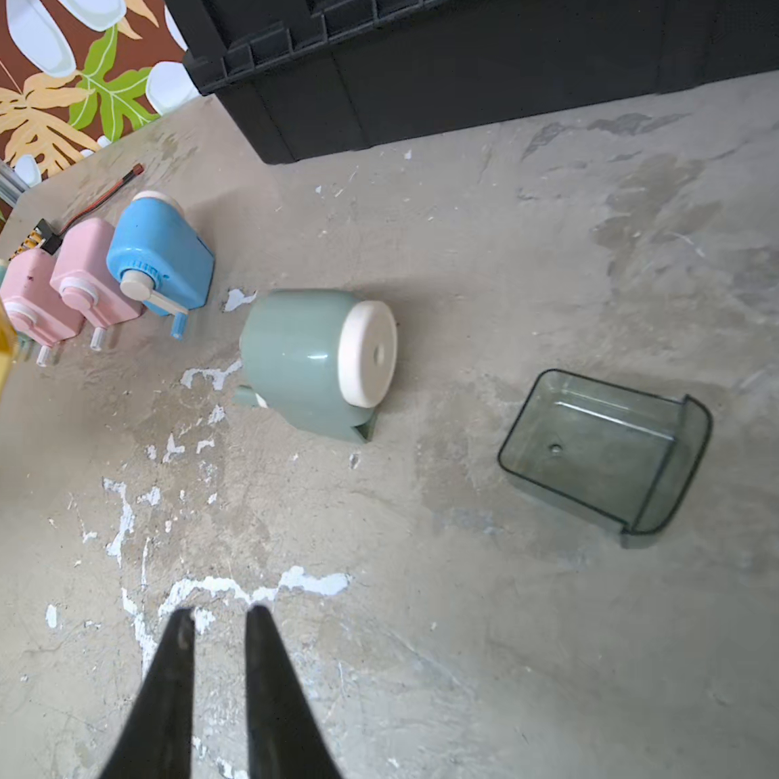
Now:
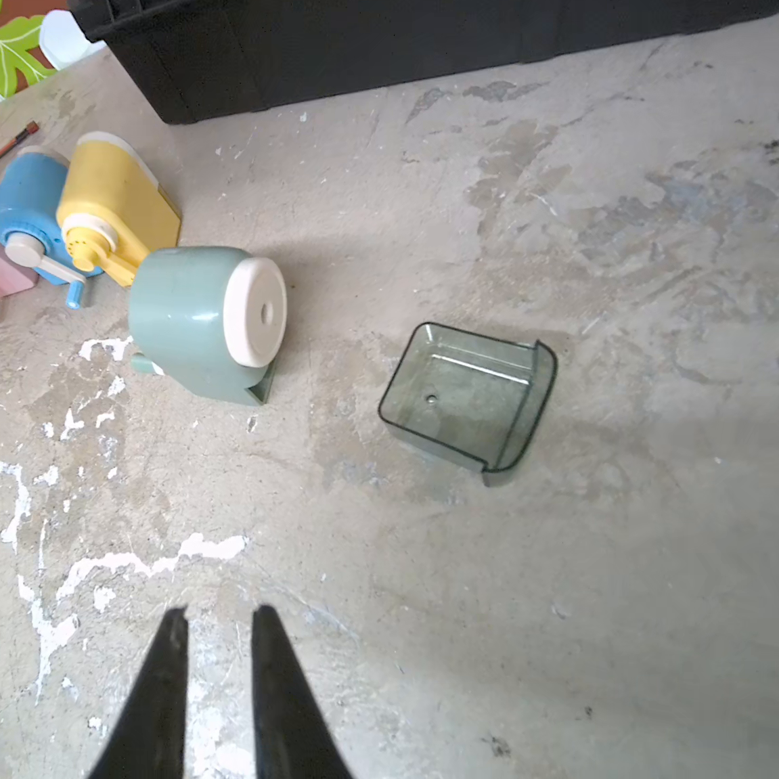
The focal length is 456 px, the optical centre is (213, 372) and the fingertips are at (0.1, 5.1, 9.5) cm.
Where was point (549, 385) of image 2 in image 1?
[702, 443]
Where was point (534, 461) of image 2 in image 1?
[682, 525]
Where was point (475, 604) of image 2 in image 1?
[611, 675]
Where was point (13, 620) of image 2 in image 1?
[117, 631]
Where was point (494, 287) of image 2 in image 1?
[628, 332]
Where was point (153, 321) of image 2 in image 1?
[265, 359]
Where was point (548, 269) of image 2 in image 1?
[695, 315]
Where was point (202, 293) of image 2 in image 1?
[316, 335]
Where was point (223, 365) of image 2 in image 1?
[332, 404]
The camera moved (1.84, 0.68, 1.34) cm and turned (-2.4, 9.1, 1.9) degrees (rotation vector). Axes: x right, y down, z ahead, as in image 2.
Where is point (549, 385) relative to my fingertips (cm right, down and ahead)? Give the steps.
Same point in image 1: (702, 443)
Lens distortion: small, but non-square pixels can throw off triangulation
Depth: about 19.6 cm
Right of the camera = (x - centre x) * depth / focal length = (549 - 213) * 19.6 / 456 = 14.4 cm
Down from the camera = (y - centre y) * depth / focal length = (385 - 372) * 19.6 / 456 = 0.6 cm
Offset = (right, down, depth) - fingertips = (14.4, 0.6, 19.6) - (0.1, 5.1, 9.5) = (14.3, -4.5, 10.1) cm
Between the fingers? no
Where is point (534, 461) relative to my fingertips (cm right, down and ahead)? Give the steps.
Same point in image 1: (682, 525)
Lens distortion: small
With the camera's turn undone = (682, 525) rotated by (2.4, -9.1, -1.9) degrees = (553, 473)
Shift in x = 553 - 534 = 19 px
Pixels from centre = 553 - 213 = 340 px
Depth = (focal length * move right - pixels from centre * move ahead) / shift = (456 * 1.84 - 340 * 1.34) / 19 = (839.04 - 455.6) / 19 = 383.44 / 19 = 20.2 cm
Right of the camera: about 14.2 cm
Down from the camera: about 3.7 cm
Offset = (right, down, depth) - fingertips = (14.2, 3.7, 20.2) - (0.1, 5.1, 9.5) = (14.1, -1.4, 10.7) cm
Between the fingers? no
